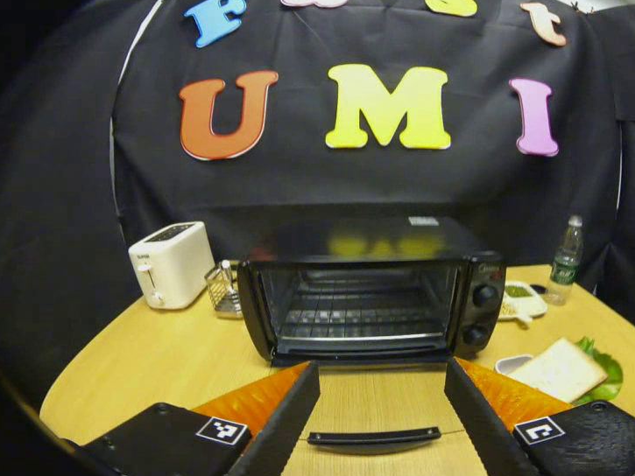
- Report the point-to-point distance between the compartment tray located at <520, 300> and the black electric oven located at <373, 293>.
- 30.7 cm
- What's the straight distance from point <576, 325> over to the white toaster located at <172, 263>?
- 83.5 cm
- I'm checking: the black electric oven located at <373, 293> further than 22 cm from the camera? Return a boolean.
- true
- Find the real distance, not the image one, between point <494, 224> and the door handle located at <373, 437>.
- 71.1 cm
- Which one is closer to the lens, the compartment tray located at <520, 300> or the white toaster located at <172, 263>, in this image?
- the compartment tray
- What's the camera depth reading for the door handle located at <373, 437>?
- 23.7 cm
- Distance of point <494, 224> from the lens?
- 68.6 cm
